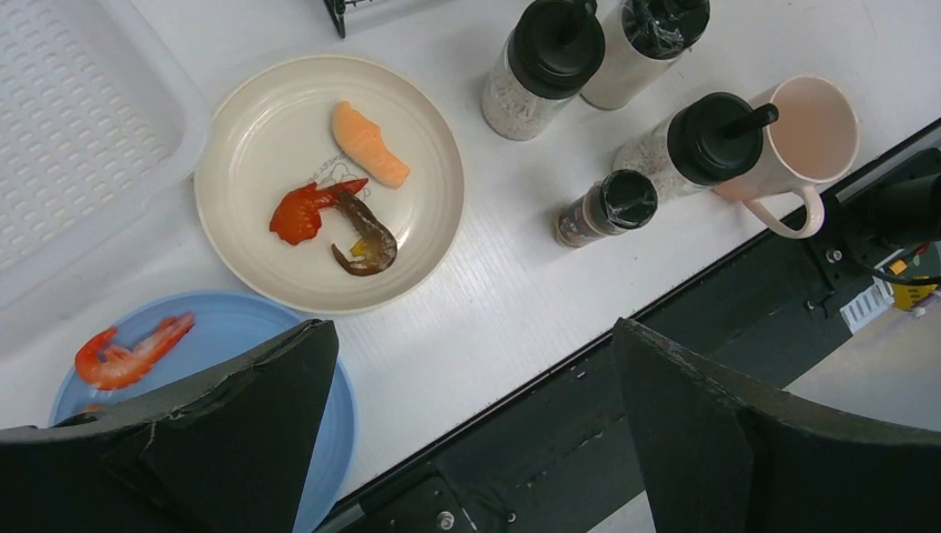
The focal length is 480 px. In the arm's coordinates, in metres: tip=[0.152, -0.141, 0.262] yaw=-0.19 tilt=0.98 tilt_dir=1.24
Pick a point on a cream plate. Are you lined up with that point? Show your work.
Cream plate: at (272, 152)
Spot straight below the gripper: (413, 320)
Offset right in the picture ≈ -0.113 m
Offset up in the picture ≈ 0.130 m
Picture right, in the arm's axes = (cos(yaw), sin(yaw)) = (cos(-0.19), sin(-0.19)) = (0.982, -0.189)
Picture up, in the arm's axes = (-sin(yaw), cos(yaw)) = (0.189, 0.982)
Move = offset right * picture right + offset up * picture up = -0.113 * (0.982, -0.189) + 0.130 * (0.189, 0.982) = (-0.086, 0.149) m
New position = tip + move = (0.152, -0.141) + (-0.086, 0.149) = (0.066, 0.008) m
Distance to move = sqrt((-0.086)^2 + 0.149^2) = 0.172 m
Lined up (within 0.02 m)? 0.172 >= 0.02, so no
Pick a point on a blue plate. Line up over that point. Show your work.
Blue plate: at (240, 319)
Spot straight below the gripper: (413, 320)
Offset right in the picture ≈ -0.129 m
Offset up in the picture ≈ 0.001 m
Picture right, in the arm's axes = (cos(yaw), sin(yaw)) = (cos(-0.19), sin(-0.19)) = (0.982, -0.189)
Picture up, in the arm's axes = (-sin(yaw), cos(yaw)) = (0.189, 0.982)
Move = offset right * picture right + offset up * picture up = -0.129 * (0.982, -0.189) + 0.001 * (0.189, 0.982) = (-0.126, 0.025) m
New position = tip + move = (0.152, -0.141) + (-0.126, 0.025) = (0.026, -0.116) m
Distance to move = sqrt((-0.126)^2 + 0.025^2) = 0.128 m
Lined up before the move (within 0.02 m)? 0.128 >= 0.02, so no
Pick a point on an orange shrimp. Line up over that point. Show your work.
Orange shrimp: at (115, 372)
Spot straight below the gripper: (413, 320)
Offset right in the picture ≈ -0.205 m
Offset up in the picture ≈ -0.036 m
Picture right, in the arm's axes = (cos(yaw), sin(yaw)) = (cos(-0.19), sin(-0.19)) = (0.982, -0.189)
Picture up, in the arm's axes = (-sin(yaw), cos(yaw)) = (0.189, 0.982)
Move = offset right * picture right + offset up * picture up = -0.205 * (0.982, -0.189) + (-0.036) * (0.189, 0.982) = (-0.208, 0.003) m
New position = tip + move = (0.152, -0.141) + (-0.208, 0.003) = (-0.056, -0.138) m
Distance to move = sqrt((-0.208)^2 + 0.003^2) = 0.208 m
Lined up before the move (within 0.02 m)? 0.208 >= 0.02, so no
